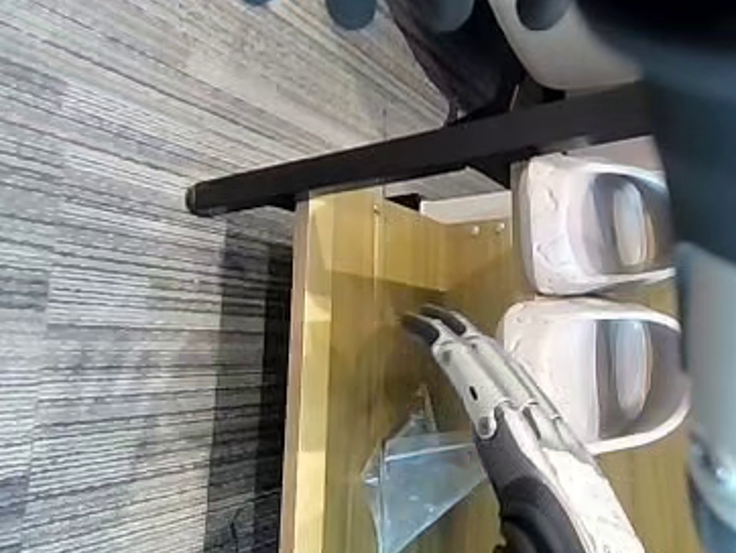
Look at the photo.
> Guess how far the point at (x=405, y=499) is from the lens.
About 0.584 m.
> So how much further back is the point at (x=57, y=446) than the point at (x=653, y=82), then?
About 0.350 m further away.
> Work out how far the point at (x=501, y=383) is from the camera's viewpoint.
Approximately 0.262 m.
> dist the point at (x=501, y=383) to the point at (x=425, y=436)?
~0.373 m
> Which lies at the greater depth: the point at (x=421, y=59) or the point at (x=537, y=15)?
The point at (x=421, y=59) is further away.
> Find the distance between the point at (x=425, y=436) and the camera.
0.619 m, roughly.
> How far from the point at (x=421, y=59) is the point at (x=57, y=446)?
Estimated: 0.703 m.
